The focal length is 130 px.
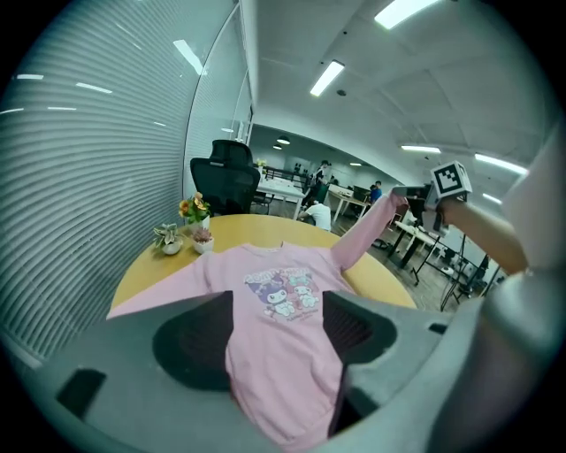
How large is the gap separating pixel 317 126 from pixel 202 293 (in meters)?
4.456

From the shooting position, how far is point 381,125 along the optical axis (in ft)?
10.196

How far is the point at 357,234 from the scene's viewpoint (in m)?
0.411

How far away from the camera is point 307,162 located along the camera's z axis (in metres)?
4.733

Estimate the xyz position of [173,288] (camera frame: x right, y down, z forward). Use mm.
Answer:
(-247, 144, 242)

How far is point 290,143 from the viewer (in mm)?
4340

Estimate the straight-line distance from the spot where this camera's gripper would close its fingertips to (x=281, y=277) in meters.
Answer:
0.281

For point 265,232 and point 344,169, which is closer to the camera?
point 265,232

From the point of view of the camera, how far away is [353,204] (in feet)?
14.088

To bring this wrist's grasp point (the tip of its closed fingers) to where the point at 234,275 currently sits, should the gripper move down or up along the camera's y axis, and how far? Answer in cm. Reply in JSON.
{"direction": "down", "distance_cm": 7.8}

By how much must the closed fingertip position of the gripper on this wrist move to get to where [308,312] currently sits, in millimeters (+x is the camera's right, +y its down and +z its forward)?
(57, 151, 171)

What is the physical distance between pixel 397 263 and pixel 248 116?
4.575 metres

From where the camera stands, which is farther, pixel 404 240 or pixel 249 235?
pixel 404 240

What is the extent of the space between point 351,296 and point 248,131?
4.030 m

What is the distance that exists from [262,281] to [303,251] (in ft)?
0.738

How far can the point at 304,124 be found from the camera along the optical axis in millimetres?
3209

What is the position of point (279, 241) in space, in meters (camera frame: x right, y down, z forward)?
(-0.004, 0.062, 0.574)

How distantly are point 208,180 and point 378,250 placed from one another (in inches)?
128.98

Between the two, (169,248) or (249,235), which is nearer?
(169,248)

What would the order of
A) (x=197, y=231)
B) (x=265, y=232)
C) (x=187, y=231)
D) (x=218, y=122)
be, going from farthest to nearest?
(x=218, y=122)
(x=265, y=232)
(x=187, y=231)
(x=197, y=231)

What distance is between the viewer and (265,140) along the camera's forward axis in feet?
13.734

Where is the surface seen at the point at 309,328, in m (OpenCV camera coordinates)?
(0.063, 0.220, 0.243)

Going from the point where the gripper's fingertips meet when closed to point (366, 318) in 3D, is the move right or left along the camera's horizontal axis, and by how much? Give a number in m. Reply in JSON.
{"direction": "right", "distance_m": 0.028}

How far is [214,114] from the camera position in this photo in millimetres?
896

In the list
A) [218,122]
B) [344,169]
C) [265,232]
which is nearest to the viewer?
[265,232]

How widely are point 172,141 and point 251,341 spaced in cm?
94.6

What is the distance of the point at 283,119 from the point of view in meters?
3.110
